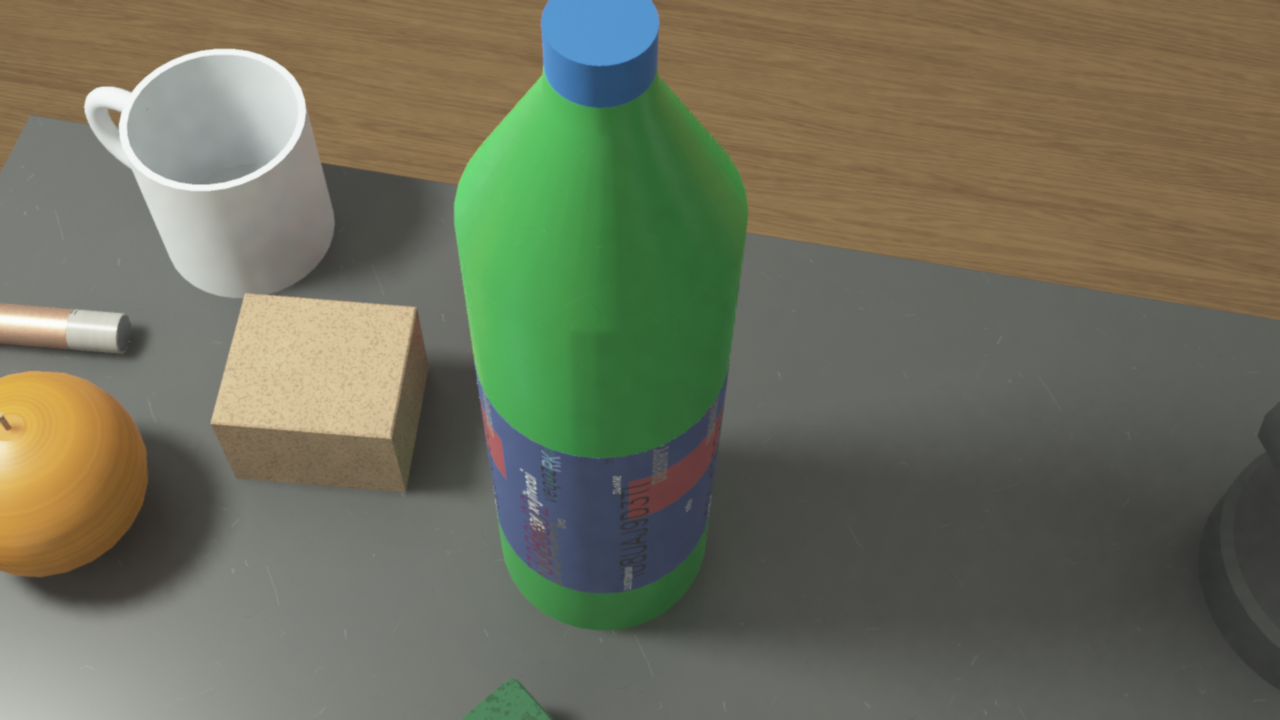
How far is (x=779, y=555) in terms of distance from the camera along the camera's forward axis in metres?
0.647

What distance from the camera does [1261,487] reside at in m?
0.629

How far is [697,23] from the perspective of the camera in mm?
2027

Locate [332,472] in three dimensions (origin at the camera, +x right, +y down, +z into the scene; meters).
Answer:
(-0.132, 0.048, 0.648)

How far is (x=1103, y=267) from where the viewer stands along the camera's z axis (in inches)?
72.09

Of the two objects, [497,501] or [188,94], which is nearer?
[497,501]

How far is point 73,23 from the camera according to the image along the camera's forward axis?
2.007m

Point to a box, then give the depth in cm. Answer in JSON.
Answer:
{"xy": [322, 392], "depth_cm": 62.6}

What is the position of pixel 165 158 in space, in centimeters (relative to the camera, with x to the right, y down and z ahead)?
(-22.2, -9.4, 70.7)

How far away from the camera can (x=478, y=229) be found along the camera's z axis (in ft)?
1.427

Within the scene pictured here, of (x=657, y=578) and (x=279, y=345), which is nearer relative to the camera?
(x=657, y=578)

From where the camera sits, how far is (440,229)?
0.733 m

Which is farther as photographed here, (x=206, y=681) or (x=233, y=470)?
(x=233, y=470)

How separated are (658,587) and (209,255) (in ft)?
0.841

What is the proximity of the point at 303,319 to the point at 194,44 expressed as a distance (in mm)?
1473

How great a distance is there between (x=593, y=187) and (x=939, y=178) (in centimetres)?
155.1

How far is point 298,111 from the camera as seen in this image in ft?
2.247

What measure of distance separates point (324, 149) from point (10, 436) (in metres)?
1.362
